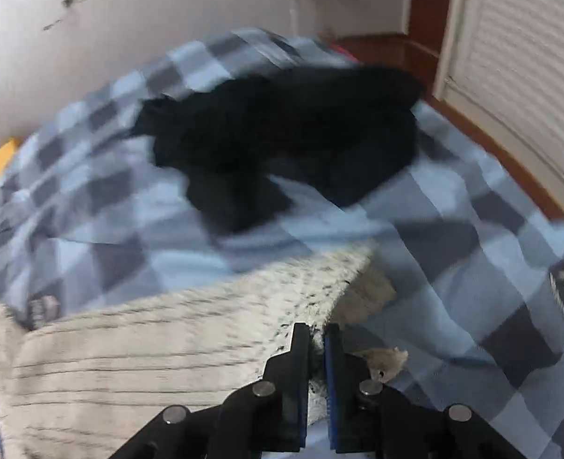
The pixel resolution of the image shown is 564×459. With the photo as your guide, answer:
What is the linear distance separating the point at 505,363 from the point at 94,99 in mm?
858

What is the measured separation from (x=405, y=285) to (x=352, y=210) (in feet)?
0.30

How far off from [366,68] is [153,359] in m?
0.45

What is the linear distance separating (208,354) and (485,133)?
1.53 meters

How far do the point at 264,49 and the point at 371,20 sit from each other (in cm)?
172.2

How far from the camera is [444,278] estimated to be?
0.22 meters

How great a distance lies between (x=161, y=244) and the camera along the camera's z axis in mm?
300

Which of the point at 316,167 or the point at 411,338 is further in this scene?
the point at 316,167

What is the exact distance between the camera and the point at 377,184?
0.28m

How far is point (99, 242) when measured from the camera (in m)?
0.33

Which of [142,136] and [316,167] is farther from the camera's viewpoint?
[142,136]

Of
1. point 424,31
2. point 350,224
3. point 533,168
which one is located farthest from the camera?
point 424,31

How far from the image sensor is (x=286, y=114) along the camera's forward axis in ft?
1.08

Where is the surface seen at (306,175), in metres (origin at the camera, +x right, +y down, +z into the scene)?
(0.024, -0.054, 0.285)

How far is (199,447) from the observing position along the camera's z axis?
6.0cm

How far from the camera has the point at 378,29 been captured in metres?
1.69

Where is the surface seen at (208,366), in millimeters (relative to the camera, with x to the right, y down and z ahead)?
(-61, 106, 205)

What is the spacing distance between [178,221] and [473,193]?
13.28 inches

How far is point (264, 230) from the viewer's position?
0.28 metres

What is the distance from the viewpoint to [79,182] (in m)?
0.42

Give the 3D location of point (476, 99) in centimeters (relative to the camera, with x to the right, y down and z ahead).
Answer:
(91.1, -66.7, 105.4)

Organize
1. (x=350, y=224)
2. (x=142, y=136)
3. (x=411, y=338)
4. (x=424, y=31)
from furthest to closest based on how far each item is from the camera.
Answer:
(x=424, y=31) → (x=142, y=136) → (x=350, y=224) → (x=411, y=338)
